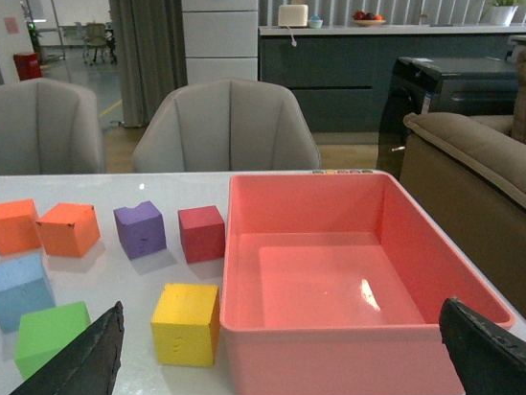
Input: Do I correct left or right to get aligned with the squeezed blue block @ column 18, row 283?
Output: Left.
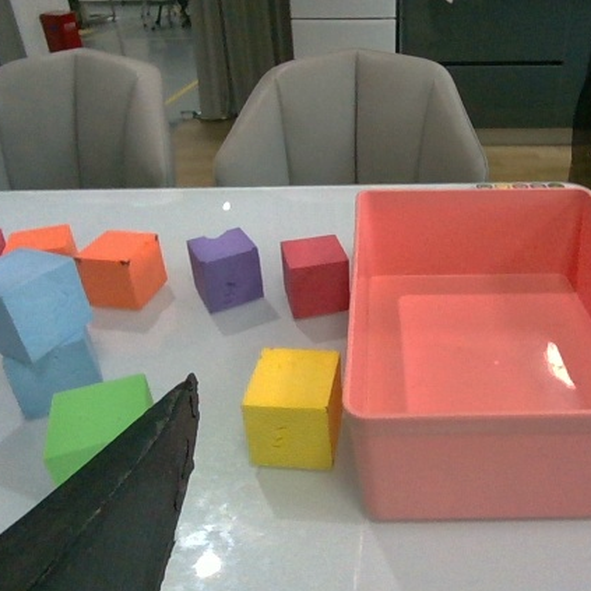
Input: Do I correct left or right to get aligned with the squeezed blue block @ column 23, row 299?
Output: Left.
